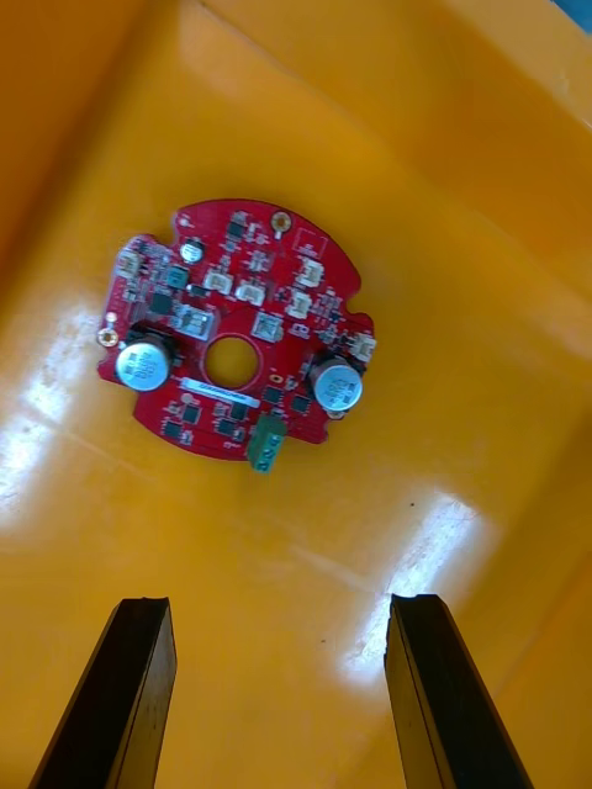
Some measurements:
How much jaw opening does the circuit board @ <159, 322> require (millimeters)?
It's about 89 mm across.

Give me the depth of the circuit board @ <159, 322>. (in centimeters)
Estimated at 16.2 cm.

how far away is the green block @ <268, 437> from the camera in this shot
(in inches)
6.5 in from the camera.

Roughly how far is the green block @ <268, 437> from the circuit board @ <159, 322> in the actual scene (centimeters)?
Somewhere around 5.3 cm.

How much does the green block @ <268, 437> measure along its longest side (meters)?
Best guess, 0.020 m.

